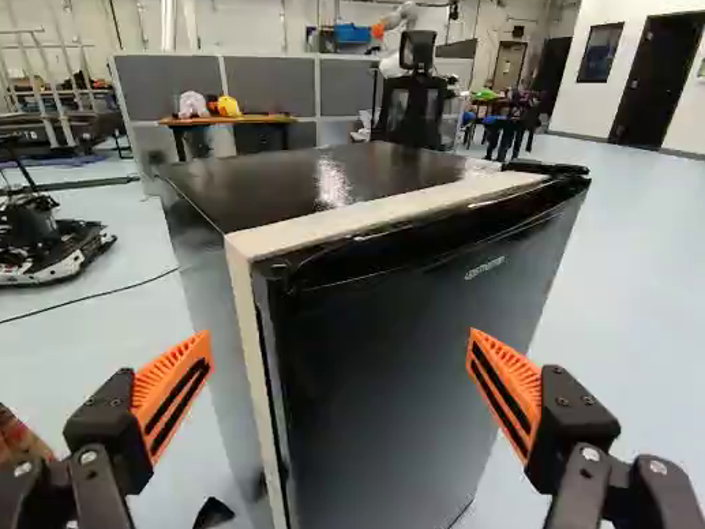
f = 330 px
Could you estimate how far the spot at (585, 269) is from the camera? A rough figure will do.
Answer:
6 feet
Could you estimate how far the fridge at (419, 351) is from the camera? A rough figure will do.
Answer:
1 foot
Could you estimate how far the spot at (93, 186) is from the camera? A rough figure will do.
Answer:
11 feet
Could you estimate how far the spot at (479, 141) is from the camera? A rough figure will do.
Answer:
17 feet
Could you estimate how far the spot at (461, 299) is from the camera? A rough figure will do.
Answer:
1 foot
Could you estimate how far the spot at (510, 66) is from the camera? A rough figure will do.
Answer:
23 feet
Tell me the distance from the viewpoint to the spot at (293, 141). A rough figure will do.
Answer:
10 feet
